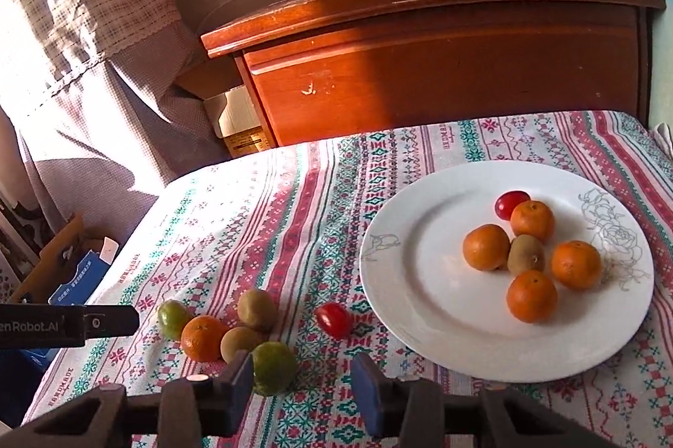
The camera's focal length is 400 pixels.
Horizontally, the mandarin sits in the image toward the left.
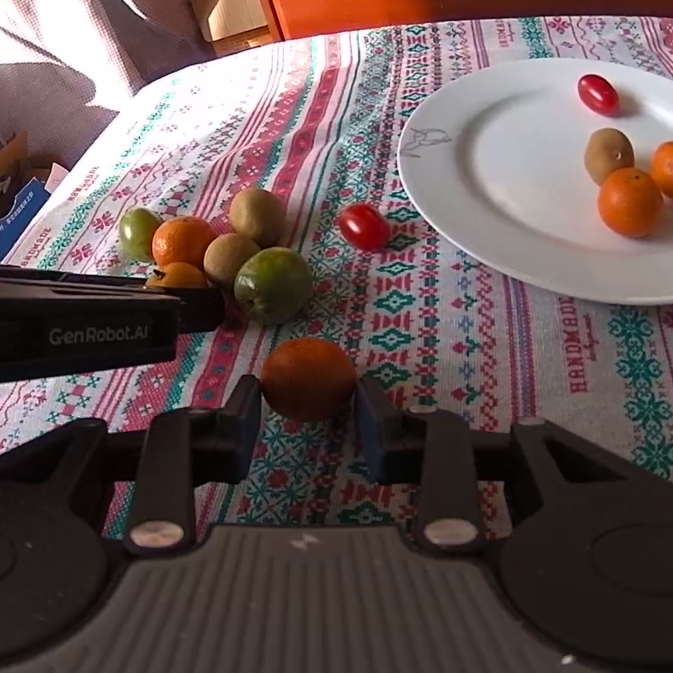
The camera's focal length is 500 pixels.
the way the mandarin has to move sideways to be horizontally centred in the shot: left.
